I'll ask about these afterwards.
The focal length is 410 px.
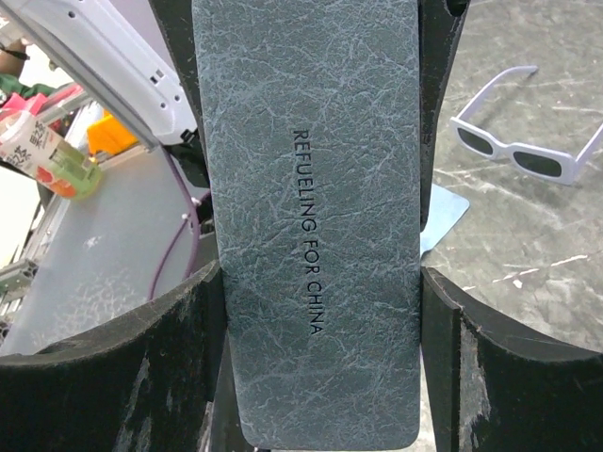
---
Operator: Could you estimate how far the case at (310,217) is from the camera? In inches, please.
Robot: 5.0 inches
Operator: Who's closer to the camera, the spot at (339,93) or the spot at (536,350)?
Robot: The spot at (536,350)
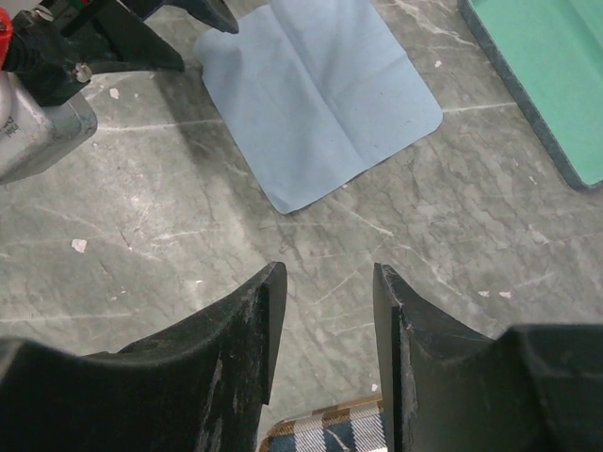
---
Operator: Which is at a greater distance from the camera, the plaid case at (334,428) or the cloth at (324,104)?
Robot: The cloth
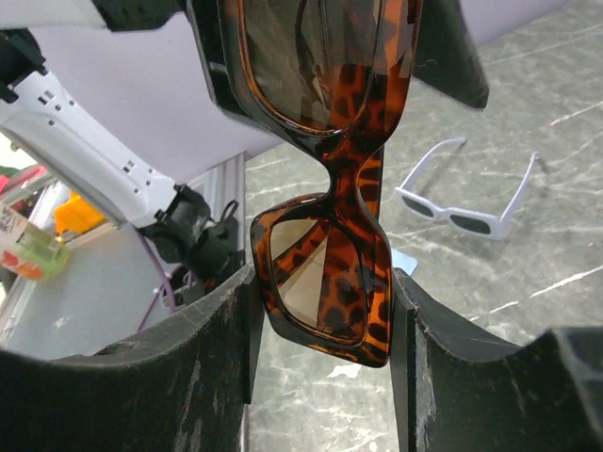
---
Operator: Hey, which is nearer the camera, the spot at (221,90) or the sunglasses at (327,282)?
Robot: The sunglasses at (327,282)
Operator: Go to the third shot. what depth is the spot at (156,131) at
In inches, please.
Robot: 32.0 inches
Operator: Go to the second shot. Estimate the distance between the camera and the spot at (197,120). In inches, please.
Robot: 11.4 inches
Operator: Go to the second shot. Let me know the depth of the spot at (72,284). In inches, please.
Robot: 11.3 inches
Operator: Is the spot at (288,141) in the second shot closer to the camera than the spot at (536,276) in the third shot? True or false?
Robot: True
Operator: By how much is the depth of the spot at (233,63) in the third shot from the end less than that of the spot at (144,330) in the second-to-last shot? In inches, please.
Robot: 6.2 inches
